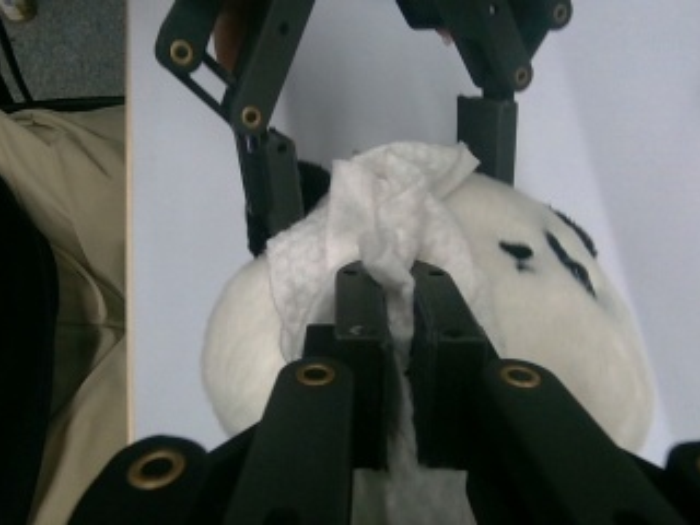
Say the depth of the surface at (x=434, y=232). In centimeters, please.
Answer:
10.4 centimeters
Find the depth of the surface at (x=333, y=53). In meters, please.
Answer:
0.265 meters
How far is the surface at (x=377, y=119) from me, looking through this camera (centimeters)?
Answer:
25.4 centimeters
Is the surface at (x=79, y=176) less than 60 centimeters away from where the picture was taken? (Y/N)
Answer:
Y
